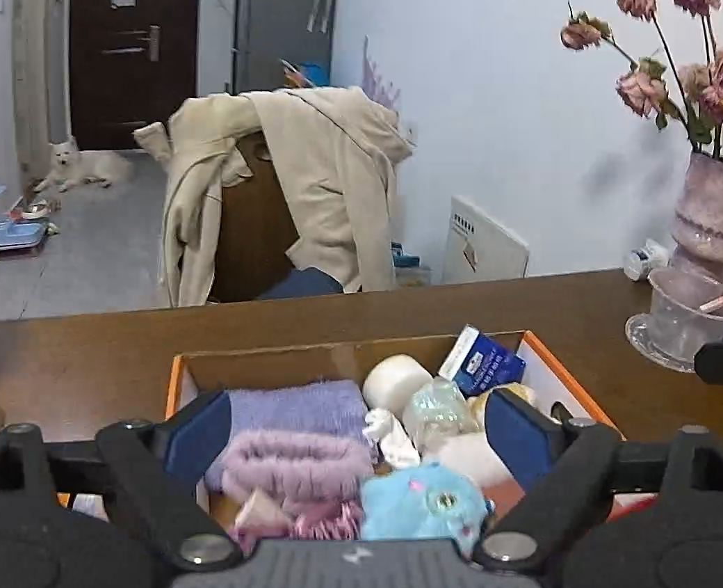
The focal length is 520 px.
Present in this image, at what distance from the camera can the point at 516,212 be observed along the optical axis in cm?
132.5

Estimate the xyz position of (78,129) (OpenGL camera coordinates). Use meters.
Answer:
(-2.512, 1.430, -3.928)

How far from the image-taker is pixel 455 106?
156.3cm

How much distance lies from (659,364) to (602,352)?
8.1 centimetres

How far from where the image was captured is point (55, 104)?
3.52m

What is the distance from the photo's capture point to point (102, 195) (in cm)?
315.9

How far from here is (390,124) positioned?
43.84 inches

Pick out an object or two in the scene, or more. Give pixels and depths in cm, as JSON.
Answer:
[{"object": "brown table", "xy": [99, 355], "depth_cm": 50.8}, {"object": "orange cardboard box", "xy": [544, 372], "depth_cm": 45.5}, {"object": "blue plush toy", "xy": [422, 509], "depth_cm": 32.0}]

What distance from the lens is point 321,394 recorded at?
1.419 ft

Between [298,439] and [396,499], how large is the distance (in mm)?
80

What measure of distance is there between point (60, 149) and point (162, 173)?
0.83 metres

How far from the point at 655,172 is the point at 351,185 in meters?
0.63

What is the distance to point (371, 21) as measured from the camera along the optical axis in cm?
214.5

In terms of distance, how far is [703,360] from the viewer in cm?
21.2

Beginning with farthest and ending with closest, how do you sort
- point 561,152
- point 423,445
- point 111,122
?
point 111,122 > point 561,152 > point 423,445

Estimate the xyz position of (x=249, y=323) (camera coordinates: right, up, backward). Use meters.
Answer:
(-0.131, -0.035, -0.598)

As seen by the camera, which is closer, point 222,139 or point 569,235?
point 222,139

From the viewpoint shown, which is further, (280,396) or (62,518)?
(280,396)
